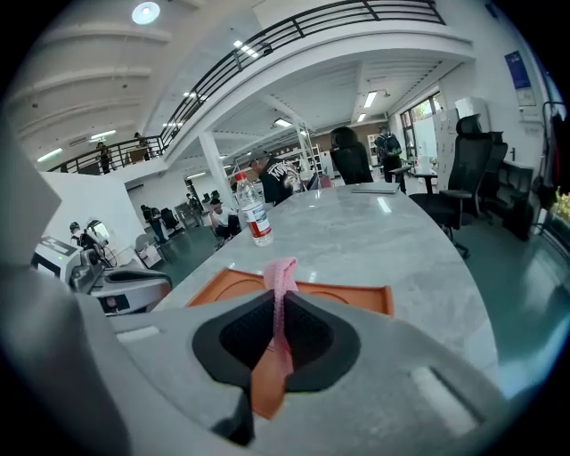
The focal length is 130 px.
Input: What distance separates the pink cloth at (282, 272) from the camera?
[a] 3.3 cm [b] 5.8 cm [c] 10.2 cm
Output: [c] 10.2 cm
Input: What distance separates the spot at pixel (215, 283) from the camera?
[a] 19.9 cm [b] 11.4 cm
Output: [a] 19.9 cm
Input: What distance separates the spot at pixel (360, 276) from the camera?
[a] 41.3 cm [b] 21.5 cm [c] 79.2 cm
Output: [b] 21.5 cm
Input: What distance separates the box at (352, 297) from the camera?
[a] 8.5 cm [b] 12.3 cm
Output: [b] 12.3 cm
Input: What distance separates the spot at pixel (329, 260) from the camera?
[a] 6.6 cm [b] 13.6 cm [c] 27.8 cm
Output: [c] 27.8 cm
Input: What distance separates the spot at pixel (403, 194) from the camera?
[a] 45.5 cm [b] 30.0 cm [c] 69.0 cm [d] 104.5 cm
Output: [a] 45.5 cm
